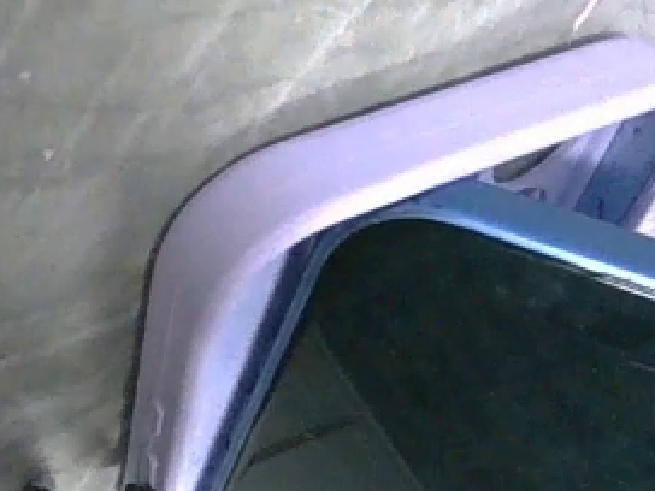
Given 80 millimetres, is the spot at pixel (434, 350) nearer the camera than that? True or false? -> false
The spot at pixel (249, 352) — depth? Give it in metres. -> 0.129 metres
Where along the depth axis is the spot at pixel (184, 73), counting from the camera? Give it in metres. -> 0.098 metres
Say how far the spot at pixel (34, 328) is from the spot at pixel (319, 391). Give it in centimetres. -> 4.1 centimetres
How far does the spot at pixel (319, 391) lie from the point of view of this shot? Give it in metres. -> 0.136 metres
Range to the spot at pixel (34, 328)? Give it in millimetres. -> 112 millimetres
